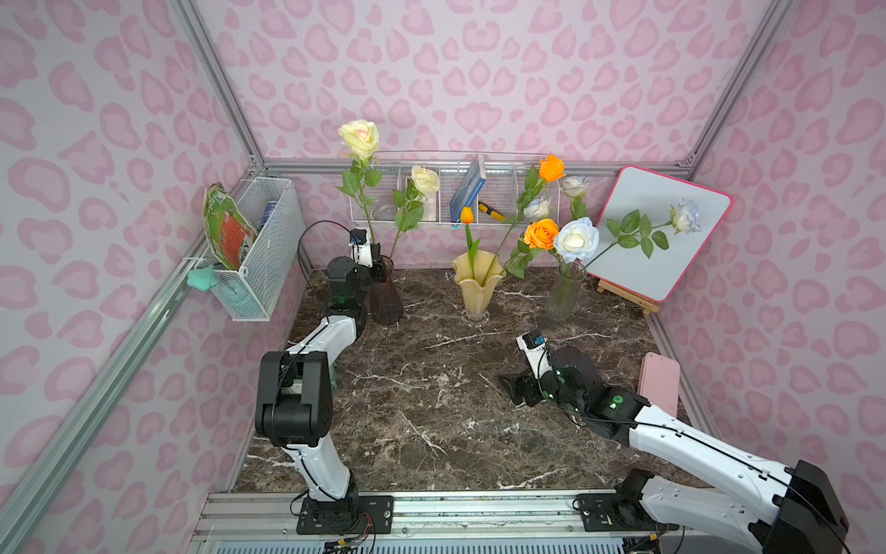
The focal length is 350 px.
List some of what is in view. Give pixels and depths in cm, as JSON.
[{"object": "yellow utility knife", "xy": [486, 207], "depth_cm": 99.9}]
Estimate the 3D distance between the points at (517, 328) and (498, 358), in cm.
12.6
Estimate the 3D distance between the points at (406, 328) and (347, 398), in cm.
26.4
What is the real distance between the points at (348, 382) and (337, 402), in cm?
6.0
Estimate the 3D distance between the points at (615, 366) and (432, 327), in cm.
54.5
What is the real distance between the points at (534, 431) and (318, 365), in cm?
59.1
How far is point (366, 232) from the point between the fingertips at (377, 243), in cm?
12.0
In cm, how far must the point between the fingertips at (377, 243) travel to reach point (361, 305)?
22.0
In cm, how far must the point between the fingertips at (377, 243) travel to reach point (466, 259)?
24.4
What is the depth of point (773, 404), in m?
0.765
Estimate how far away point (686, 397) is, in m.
0.941
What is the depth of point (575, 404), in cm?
61.7
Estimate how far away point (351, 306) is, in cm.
75.3
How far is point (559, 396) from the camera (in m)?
0.650
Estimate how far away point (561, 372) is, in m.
0.595
